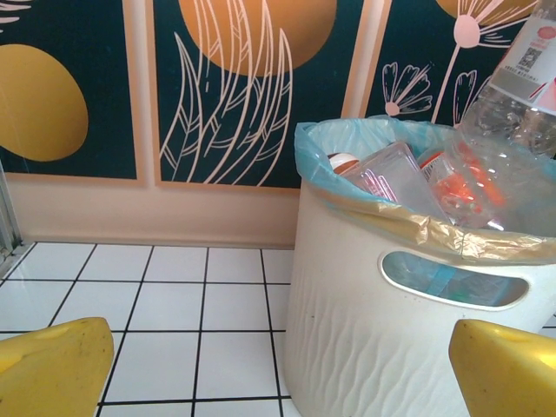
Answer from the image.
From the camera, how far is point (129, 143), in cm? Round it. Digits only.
58
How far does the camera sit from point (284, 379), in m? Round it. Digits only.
0.43
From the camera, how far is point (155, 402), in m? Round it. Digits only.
0.38
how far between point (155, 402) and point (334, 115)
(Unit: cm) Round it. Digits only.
50
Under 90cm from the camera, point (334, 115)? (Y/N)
Y
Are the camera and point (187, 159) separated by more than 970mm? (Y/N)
N
